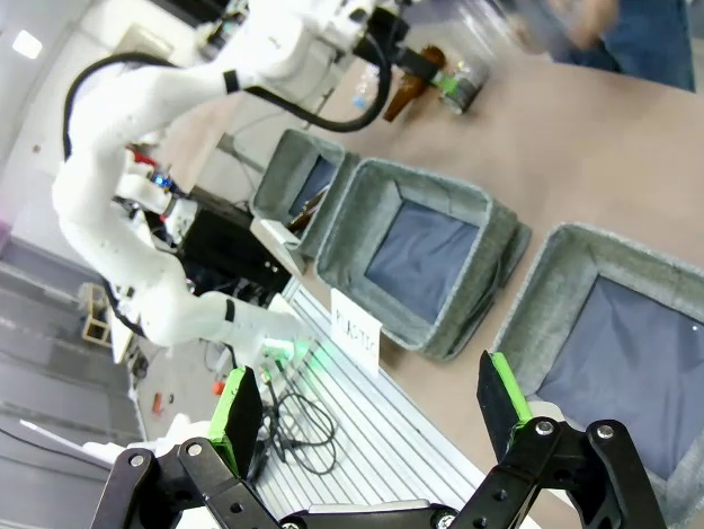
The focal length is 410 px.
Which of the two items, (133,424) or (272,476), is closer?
(272,476)

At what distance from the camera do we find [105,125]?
534 mm

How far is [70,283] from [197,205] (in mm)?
3991

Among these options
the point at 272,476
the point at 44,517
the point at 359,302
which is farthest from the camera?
the point at 44,517

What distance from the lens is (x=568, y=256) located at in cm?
43.1

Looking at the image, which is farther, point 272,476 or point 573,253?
point 272,476

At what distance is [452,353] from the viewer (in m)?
0.55

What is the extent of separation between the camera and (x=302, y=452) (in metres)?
0.87

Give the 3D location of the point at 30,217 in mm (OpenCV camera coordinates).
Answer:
(-4352, -674, 4360)

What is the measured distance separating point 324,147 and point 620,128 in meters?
0.58

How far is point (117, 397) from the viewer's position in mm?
3647

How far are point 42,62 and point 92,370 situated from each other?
12.642 ft

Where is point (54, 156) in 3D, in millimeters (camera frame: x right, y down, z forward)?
(-3913, -1451, 4299)

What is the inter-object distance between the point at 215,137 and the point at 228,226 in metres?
0.45

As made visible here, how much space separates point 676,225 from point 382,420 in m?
0.61

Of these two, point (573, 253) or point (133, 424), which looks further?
point (133, 424)

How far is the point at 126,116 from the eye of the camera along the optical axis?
53.6 cm

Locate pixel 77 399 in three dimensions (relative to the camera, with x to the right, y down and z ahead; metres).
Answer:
(-2.698, 1.304, 3.251)

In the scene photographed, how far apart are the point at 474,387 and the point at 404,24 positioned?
538mm

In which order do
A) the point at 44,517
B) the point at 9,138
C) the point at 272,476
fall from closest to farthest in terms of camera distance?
the point at 272,476 < the point at 44,517 < the point at 9,138

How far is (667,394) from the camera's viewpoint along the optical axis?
1.089 ft

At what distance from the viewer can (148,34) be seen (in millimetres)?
4416

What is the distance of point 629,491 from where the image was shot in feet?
0.22
